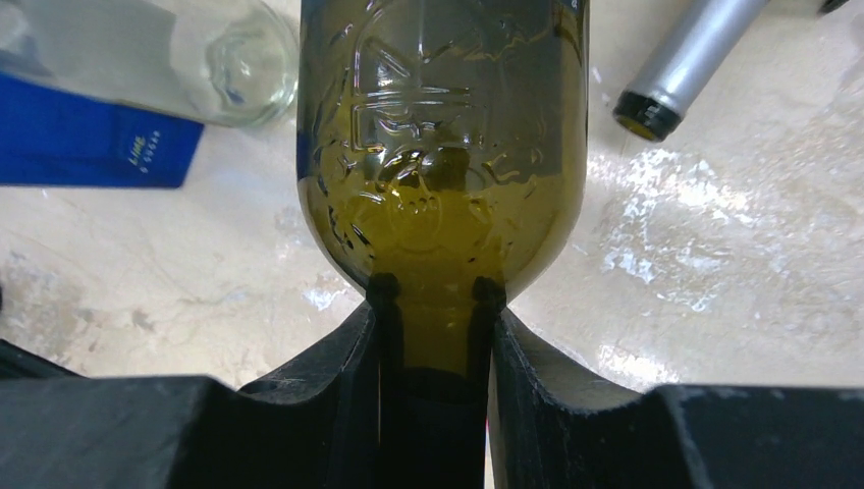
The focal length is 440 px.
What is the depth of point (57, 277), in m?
0.37
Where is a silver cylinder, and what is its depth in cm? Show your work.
Location: (693, 62)
Edge pixels: (664, 40), (711, 74)
Apparent span = √((711 - 664)² + (74 - 40)²) = 58 px
Actual span ≈ 2.5 cm
Depth = focal length × actual span / apparent span = 440 × 2.5 / 58 = 19.0 cm
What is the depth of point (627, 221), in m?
0.26
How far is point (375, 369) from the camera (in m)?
0.11
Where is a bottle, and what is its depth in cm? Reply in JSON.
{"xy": [444, 153], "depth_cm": 9.6}
